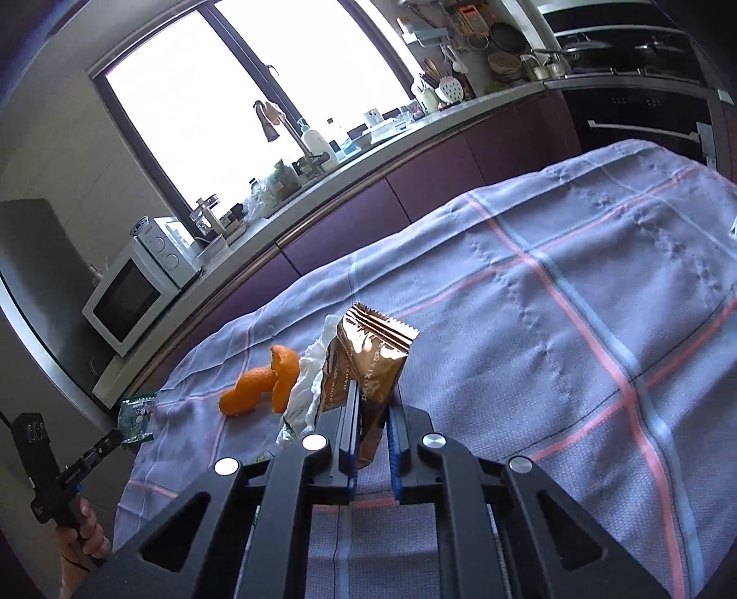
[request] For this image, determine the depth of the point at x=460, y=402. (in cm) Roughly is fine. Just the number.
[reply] 15
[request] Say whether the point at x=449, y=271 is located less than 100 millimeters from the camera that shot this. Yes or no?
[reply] No
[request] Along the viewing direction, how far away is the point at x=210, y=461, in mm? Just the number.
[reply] 227
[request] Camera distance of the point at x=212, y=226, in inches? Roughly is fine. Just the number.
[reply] 35
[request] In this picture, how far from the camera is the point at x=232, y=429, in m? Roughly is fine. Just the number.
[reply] 0.25
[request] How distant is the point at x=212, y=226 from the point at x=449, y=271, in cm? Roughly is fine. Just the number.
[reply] 98
